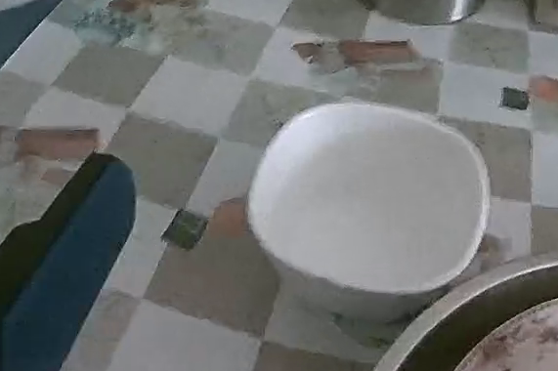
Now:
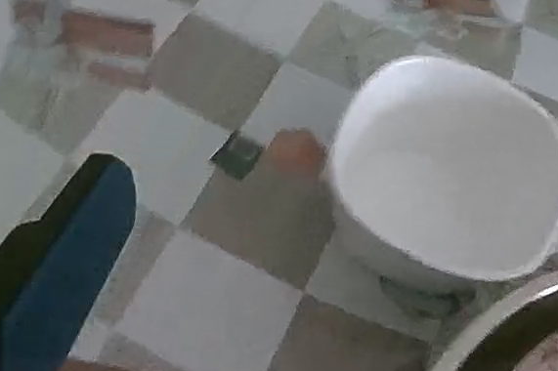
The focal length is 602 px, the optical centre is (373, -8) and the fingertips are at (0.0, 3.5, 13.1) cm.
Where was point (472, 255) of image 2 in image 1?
[400, 273]
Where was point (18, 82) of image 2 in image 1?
out of view
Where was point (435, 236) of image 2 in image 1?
[364, 263]
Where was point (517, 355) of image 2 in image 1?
[457, 356]
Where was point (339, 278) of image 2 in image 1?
[295, 322]
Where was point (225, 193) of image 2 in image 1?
[179, 264]
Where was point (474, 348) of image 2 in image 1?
[409, 353]
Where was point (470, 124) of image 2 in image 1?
[377, 156]
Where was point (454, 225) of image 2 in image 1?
[380, 249]
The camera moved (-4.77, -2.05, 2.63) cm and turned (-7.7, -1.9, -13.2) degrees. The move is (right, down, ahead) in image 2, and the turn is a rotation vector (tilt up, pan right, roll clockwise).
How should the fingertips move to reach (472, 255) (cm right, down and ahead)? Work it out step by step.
Same point in image 1: (400, 273)
Lens distortion: too large to triangulate
Depth by eye ~ 25.9 cm
Right of the camera ~ 4.6 cm
Down from the camera ~ 12.3 cm
Offset = (right, down, depth) - fingertips = (4.6, 12.3, 25.9) - (0.0, 3.5, 13.1) = (4.6, 8.8, 12.8) cm
If I closed now, would that point be between the fingertips? no
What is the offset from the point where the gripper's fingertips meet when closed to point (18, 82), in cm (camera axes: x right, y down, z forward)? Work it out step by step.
Same point in image 1: out of view, so can't triangulate
Depth by eye ~ 28.7 cm
Right of the camera ~ -19.6 cm
Down from the camera ~ 5.0 cm
Offset = (right, down, depth) - fingertips = (-19.6, 5.0, 28.7) - (0.0, 3.5, 13.1) = (-19.6, 1.5, 15.6) cm
If I closed now, would that point be between the fingertips? no
